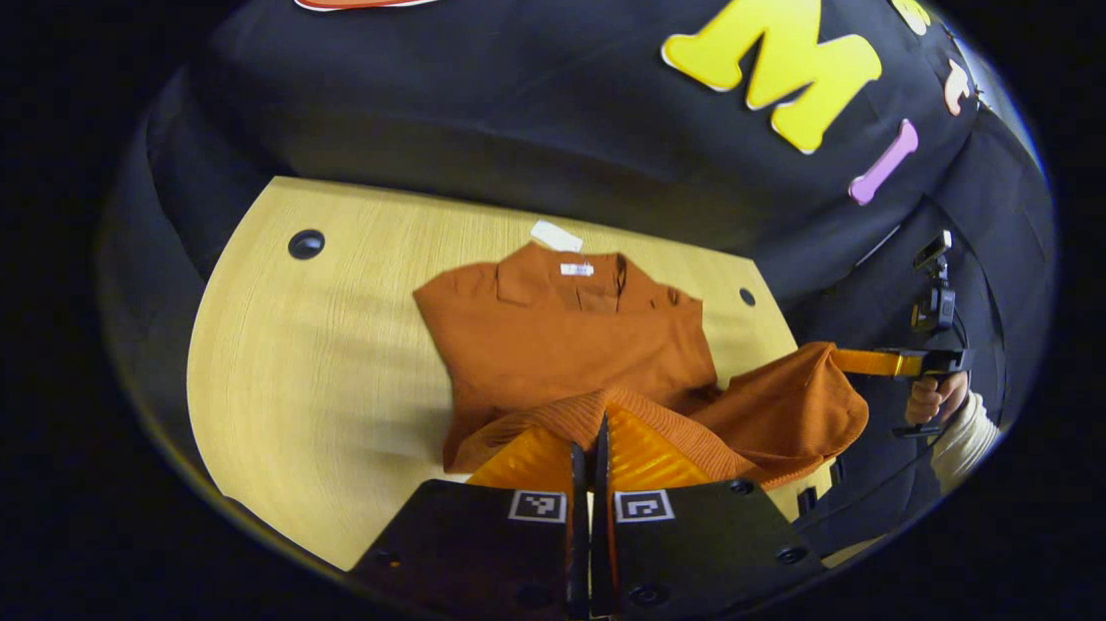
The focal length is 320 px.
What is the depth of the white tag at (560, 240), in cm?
56.5
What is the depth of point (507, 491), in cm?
6.2
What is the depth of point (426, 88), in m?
0.264
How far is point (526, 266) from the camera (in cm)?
44.7
